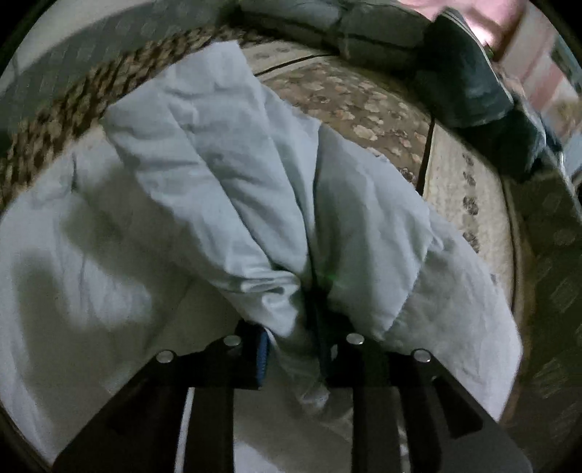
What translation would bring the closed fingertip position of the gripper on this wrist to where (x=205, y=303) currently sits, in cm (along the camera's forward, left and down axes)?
(2.1, 6.3, 1.0)

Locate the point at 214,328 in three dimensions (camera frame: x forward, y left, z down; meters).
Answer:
(0.143, 0.054, 0.062)

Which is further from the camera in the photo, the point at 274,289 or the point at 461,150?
the point at 461,150

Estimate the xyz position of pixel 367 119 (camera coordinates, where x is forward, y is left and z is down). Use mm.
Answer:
(382, -152, -239)

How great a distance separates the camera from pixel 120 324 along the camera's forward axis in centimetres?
12.6

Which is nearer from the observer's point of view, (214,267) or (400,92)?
(214,267)

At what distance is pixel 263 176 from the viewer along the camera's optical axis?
9.3 cm

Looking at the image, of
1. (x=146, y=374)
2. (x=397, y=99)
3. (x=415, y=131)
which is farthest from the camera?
(x=397, y=99)

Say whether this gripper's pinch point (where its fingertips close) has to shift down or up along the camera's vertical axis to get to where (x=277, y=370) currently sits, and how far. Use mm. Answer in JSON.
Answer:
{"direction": "down", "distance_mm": 55}

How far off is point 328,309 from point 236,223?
0.188ft

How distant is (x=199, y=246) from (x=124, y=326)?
0.118 m

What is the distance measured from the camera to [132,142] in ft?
0.227

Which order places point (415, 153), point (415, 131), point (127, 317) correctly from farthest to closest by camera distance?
point (415, 131)
point (415, 153)
point (127, 317)

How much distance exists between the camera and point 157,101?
0.068 m

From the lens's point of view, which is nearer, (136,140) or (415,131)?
(136,140)

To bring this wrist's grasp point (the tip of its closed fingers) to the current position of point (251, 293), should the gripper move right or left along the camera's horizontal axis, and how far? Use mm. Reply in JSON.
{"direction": "left", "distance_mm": 18}

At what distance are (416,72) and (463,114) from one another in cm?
21.6

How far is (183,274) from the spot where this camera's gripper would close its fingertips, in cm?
8.8

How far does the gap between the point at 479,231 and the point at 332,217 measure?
41.0 cm

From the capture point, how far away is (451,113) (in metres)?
0.463

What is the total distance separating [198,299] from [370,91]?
1.947ft

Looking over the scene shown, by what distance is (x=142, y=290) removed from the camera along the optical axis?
141 mm

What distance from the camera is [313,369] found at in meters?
0.102

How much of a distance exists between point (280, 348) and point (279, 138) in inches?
3.94

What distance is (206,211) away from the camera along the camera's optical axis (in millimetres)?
84

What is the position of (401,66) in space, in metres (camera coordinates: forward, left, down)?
(0.530, -0.377, -0.593)

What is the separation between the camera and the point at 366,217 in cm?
9.8
